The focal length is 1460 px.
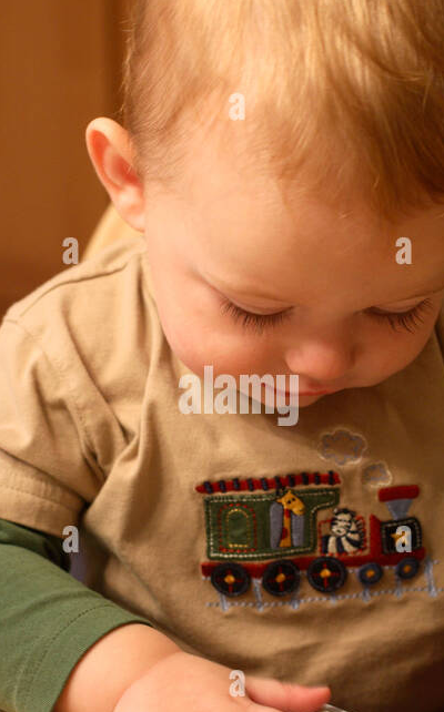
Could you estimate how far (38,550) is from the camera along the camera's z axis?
2.14 ft

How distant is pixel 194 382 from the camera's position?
2.24 ft

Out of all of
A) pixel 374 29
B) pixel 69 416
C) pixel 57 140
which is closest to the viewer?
pixel 374 29

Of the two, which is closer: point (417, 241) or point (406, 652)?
point (417, 241)

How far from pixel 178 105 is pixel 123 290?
0.46 ft

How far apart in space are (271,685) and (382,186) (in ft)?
0.63

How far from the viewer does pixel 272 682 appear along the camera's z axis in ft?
1.83

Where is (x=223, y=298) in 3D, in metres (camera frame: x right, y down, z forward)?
(0.00, -0.02, 0.59)

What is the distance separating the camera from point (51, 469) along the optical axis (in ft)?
2.17

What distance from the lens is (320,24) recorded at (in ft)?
1.75

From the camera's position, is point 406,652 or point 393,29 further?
point 406,652

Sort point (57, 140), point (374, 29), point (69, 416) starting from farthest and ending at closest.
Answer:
1. point (57, 140)
2. point (69, 416)
3. point (374, 29)

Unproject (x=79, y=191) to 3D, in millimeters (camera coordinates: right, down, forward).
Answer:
(-194, -223, 2008)

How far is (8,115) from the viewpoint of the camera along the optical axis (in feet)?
6.60

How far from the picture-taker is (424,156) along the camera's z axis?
0.54 metres

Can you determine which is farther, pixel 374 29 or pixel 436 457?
pixel 436 457

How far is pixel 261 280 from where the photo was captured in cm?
56

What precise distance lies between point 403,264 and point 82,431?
19 centimetres

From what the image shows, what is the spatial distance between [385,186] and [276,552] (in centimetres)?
22

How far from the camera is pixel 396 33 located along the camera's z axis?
535 millimetres

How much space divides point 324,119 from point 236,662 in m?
0.29

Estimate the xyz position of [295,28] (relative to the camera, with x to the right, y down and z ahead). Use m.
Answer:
(0.03, -0.12, 0.54)

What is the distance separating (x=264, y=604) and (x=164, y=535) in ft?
0.19
